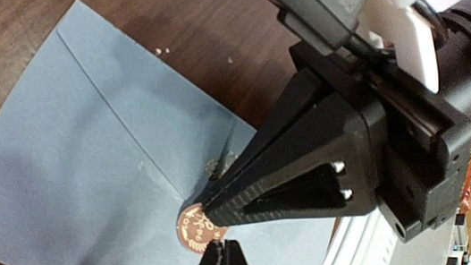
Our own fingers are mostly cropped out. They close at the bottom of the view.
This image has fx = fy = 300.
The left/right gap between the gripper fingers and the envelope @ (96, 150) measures 52 mm to the left.
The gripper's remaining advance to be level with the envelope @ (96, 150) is 32 mm.
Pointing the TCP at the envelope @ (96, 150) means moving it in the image up.
